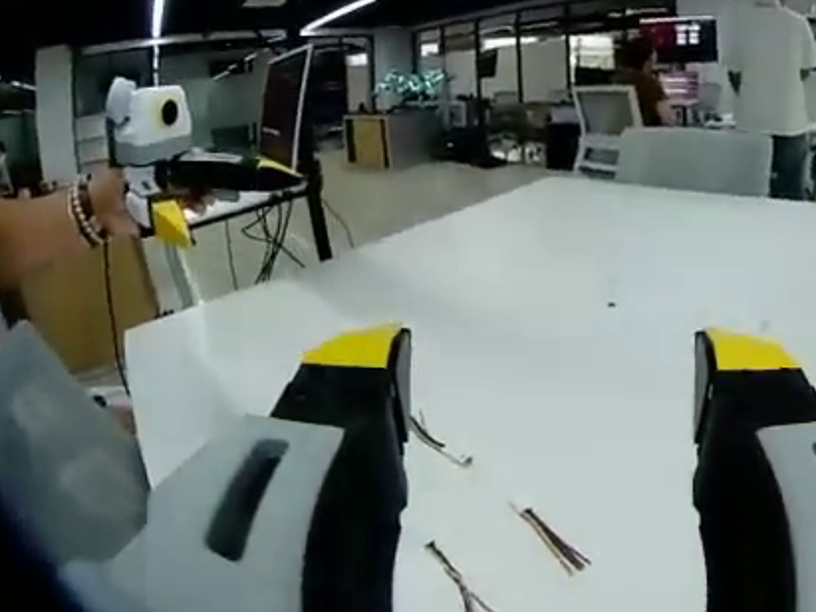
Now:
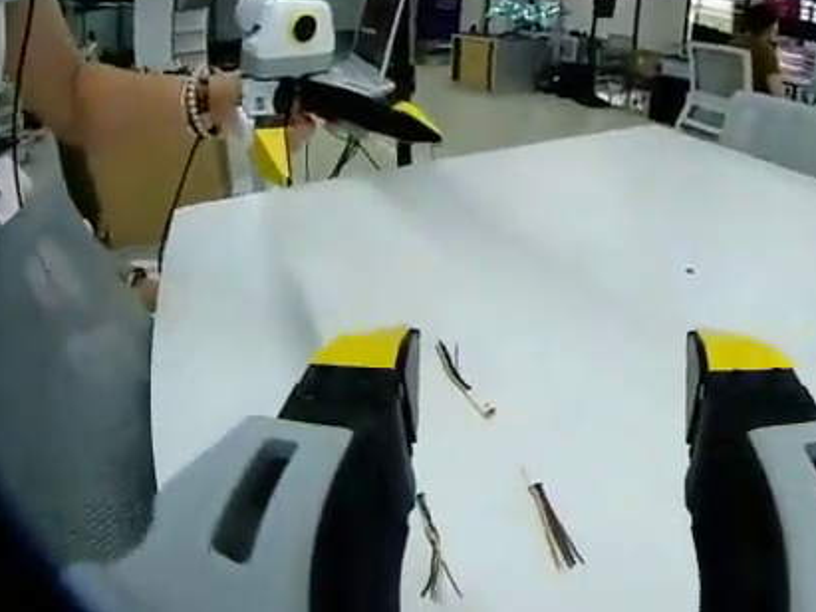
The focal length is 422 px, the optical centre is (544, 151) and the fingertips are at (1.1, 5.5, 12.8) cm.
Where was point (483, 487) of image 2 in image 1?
[480, 524]
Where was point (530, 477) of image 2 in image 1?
[519, 506]
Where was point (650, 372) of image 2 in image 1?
[600, 398]
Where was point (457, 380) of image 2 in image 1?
[429, 440]
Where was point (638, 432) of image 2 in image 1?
[610, 448]
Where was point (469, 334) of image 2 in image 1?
[432, 400]
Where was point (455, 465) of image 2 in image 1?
[449, 511]
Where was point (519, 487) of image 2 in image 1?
[511, 517]
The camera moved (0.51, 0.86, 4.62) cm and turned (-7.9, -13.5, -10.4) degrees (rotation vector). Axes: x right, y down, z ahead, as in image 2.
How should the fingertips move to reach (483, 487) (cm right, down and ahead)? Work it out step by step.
Match in image 1: (480, 524)
Lens distortion: too large to triangulate
Estimated depth ~ 20.8 cm
Right of the camera ~ -4.0 cm
Down from the camera ~ 21.9 cm
From the fingertips = (right, down, depth) - fingertips = (-4.0, 21.9, 20.8) - (1.1, 5.5, 12.8) = (-5.1, 16.4, 8.0) cm
Between the fingers? no
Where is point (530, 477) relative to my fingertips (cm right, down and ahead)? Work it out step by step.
Match in image 1: (519, 506)
Lens distortion: too large to triangulate
Estimated depth ~ 21.9 cm
Right of the camera ~ -0.9 cm
Down from the camera ~ 21.7 cm
From the fingertips = (right, down, depth) - fingertips = (-0.9, 21.7, 21.9) - (1.1, 5.5, 12.8) = (-2.0, 16.2, 9.1) cm
Between the fingers? no
